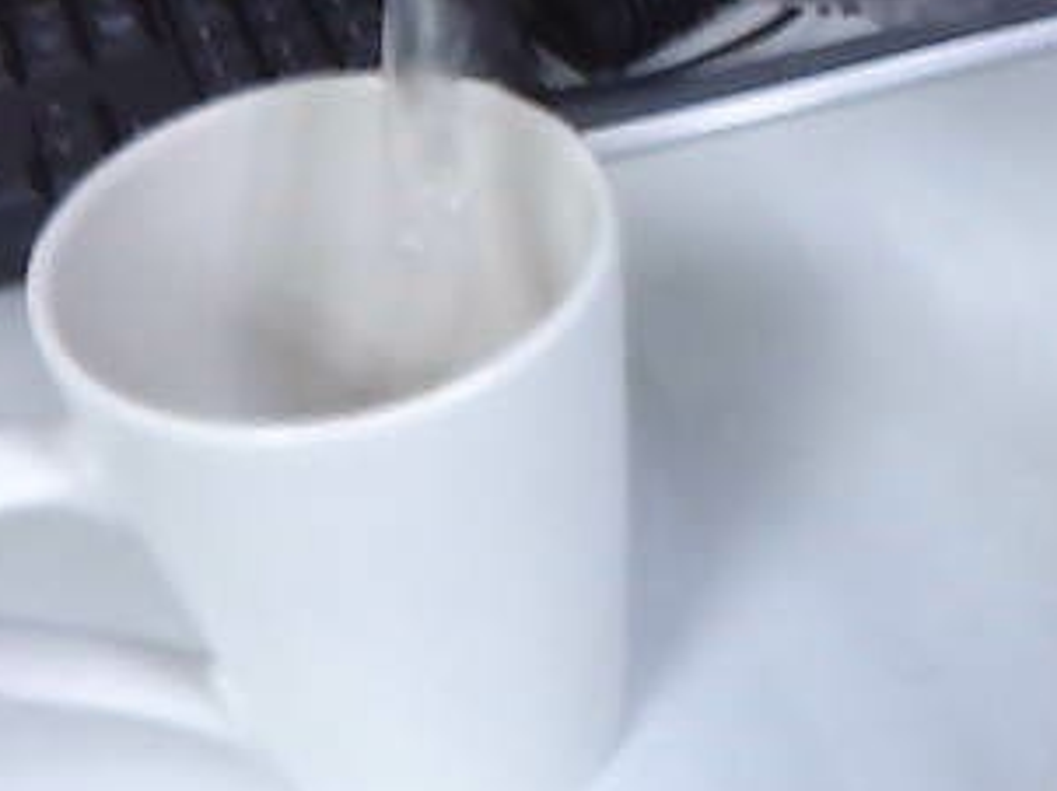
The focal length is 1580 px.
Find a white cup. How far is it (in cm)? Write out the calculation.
Pixel: (393, 666)
Endpoints: (28, 305), (624, 541)
Apparent size = √((624 − 28)² + (541 − 305)²) = 641 px
Actual size ≈ 9.7 cm
Distance from the camera = focal length × actual size ÷ apparent size = 1580 × 9.7 ÷ 641 = 23.9 cm
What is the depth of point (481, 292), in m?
0.28
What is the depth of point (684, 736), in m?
0.31
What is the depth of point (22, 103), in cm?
43.1
